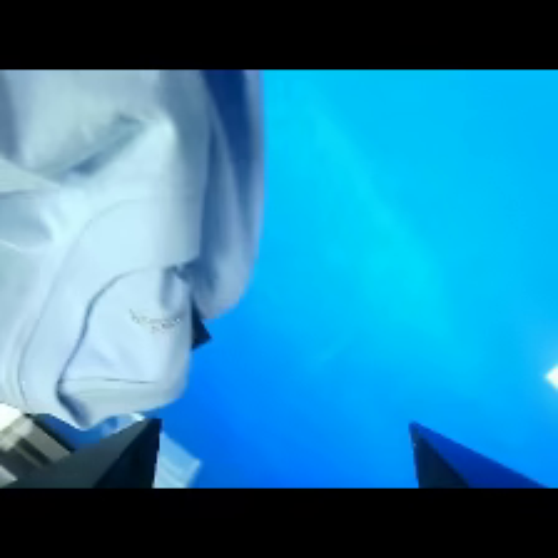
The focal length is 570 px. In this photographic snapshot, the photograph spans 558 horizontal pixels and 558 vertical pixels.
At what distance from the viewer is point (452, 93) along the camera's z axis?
0.653ft

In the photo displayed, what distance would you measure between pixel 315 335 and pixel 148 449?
4.46 inches

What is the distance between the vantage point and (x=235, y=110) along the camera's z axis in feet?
0.71

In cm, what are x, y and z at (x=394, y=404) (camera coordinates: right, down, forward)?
(6.7, 4.1, 25.0)

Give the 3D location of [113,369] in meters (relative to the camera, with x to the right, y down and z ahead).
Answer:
(-0.063, 0.029, 0.278)

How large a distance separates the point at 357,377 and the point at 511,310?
6.8cm

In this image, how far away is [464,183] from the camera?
209mm

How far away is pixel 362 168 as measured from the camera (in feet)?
0.71

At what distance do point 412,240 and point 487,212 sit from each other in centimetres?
2.8

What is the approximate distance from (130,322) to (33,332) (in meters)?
0.06

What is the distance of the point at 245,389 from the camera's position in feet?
0.88

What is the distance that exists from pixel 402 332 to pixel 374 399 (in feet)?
0.11

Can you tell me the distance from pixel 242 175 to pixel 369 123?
52 millimetres

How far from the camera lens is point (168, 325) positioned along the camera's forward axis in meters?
0.26

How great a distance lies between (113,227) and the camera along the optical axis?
0.795 feet

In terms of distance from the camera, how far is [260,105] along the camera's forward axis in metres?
0.21

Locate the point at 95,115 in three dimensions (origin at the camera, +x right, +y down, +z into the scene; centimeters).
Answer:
(-5.7, -7.6, 22.3)

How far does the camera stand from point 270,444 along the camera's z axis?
276mm
